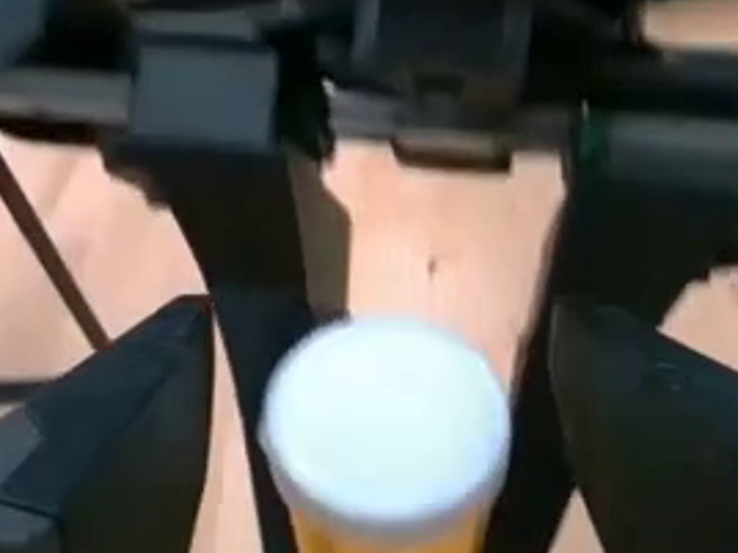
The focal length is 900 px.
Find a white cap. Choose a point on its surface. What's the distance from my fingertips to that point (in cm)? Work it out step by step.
Where the fingertips would meet: at (379, 349), depth ≈ 11.0 cm
White cap: at (384, 430), depth ≈ 9.5 cm
Ahead = object depth − fingertip depth = 9.5 − 11.0 = -1.5 cm
Right of the fingertips ≈ -0.1 cm
Down from the fingertips ≈ 0.6 cm
Total distance = √(ahead² + right² + down²) = √((-1.5)² + (-0.1)² + 0.6²) = 1.6 cm
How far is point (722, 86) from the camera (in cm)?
12.5
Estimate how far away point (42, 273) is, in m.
0.459
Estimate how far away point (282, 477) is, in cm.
9.7
